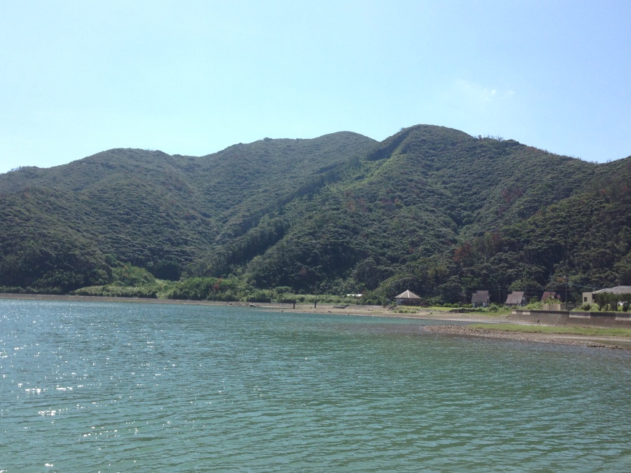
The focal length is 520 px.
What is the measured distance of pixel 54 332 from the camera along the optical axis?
129ft

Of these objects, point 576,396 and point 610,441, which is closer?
point 610,441

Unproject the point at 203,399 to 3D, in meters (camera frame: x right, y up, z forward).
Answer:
(-3.80, -5.51, 17.66)

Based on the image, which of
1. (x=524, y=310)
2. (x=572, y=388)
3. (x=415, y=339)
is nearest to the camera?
(x=572, y=388)

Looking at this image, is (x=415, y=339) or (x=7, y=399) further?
(x=415, y=339)

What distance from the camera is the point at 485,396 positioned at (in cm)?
1971

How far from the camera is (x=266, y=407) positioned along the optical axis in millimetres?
16717

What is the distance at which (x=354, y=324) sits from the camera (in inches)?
2381

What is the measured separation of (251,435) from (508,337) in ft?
124

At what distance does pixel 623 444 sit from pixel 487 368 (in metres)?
13.0

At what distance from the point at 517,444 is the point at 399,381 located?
891cm

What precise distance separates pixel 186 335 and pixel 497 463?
31959 mm

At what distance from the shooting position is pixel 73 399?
665 inches

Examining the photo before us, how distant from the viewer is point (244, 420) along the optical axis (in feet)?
49.6

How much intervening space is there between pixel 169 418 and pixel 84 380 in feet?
22.9

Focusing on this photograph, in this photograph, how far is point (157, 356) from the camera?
2758 cm

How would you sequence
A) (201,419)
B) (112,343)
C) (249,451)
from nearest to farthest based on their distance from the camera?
(249,451)
(201,419)
(112,343)

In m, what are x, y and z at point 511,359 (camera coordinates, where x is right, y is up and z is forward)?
(11.54, -7.24, 30.95)

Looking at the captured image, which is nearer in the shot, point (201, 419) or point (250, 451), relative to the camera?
point (250, 451)

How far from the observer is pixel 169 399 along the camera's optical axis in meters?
17.3

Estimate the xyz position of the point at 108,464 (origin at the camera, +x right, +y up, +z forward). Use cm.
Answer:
(-436, -480, 1094)

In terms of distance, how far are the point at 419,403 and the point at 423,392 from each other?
209 cm

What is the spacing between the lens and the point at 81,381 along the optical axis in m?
19.9
